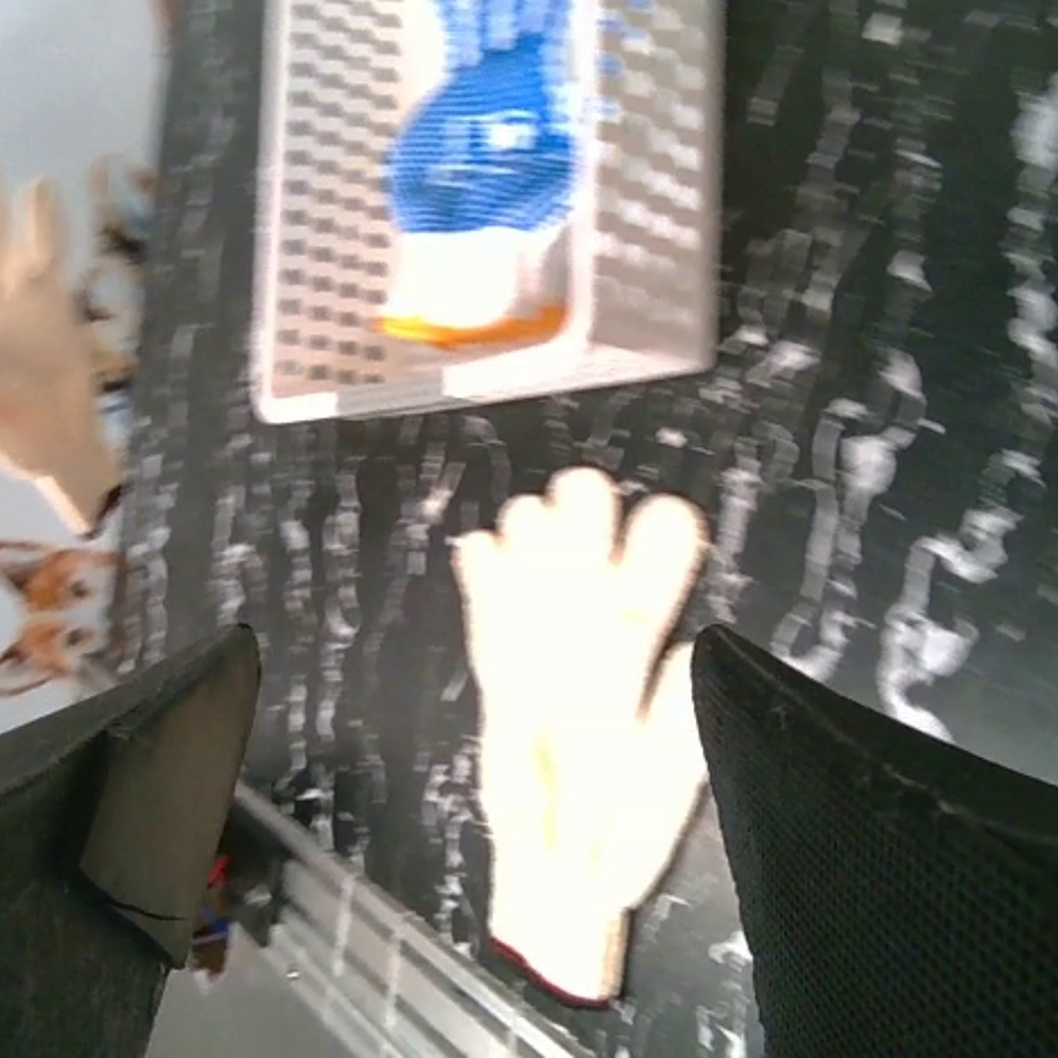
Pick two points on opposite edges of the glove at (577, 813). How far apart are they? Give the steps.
Real size ~ 21.7 cm
Opposite edges: (576, 1002), (581, 469)
Size in the image = sqrt((581 - 576)**2 + (1002 - 469)**2) = 533 px
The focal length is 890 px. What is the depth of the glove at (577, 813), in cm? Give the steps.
Distance from the camera = focal length * real size / size in the image = 890 * 21.7 / 533 = 36.2 cm
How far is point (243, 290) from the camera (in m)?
0.633
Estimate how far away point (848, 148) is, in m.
0.299
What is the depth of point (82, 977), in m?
0.084
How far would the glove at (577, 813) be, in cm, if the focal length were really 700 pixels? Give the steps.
Distance from the camera = focal length * real size / size in the image = 700 * 21.7 / 533 = 28.5 cm
